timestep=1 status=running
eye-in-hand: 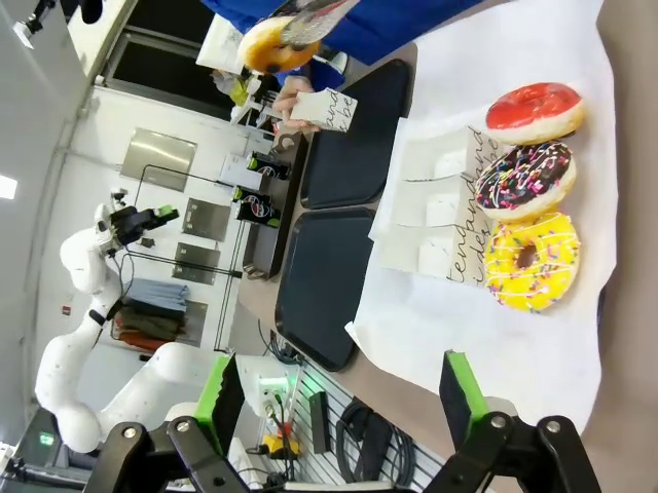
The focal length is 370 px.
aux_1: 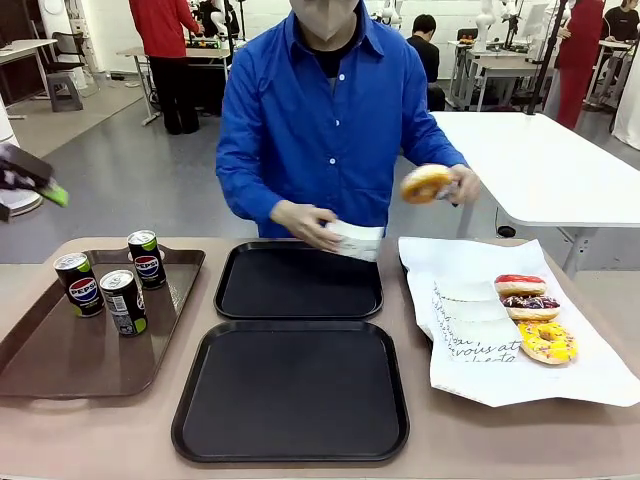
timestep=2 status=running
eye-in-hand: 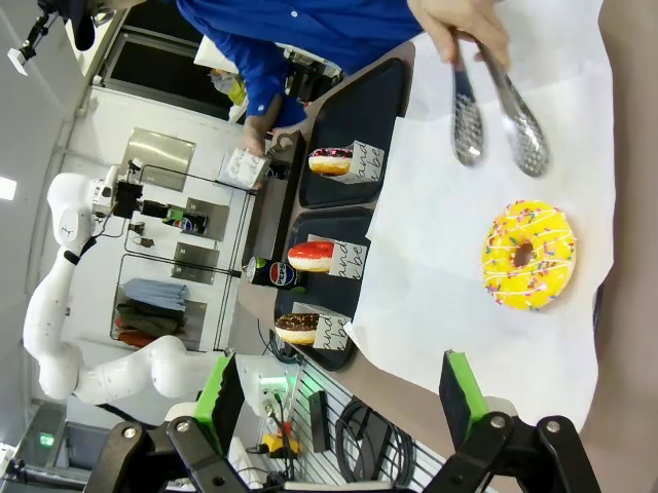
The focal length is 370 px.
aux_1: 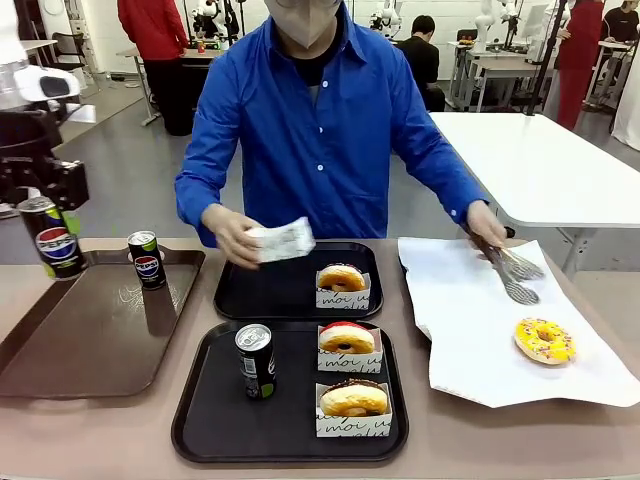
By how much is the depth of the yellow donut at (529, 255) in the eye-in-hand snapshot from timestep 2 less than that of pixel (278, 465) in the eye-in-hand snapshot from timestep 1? 71.3 cm.
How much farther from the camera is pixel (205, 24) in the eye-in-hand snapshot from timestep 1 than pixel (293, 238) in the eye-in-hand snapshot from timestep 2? 319.1 cm.
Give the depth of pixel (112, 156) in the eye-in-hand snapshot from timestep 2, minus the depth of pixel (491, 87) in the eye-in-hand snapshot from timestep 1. 342.0 cm.
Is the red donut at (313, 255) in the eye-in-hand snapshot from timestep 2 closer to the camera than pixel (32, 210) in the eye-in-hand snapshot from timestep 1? Yes.
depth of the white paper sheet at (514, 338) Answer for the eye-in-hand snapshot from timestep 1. 30.4 cm.
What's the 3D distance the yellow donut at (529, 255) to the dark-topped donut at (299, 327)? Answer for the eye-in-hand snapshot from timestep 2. 36.9 cm.
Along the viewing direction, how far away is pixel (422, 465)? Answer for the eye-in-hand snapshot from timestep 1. 54.7 cm.
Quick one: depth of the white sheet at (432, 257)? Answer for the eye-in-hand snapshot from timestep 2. 40.5 cm.
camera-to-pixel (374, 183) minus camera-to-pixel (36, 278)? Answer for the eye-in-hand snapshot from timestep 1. -286.8 cm.
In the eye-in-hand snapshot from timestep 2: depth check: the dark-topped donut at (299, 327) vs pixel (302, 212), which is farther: Pixel (302, 212).
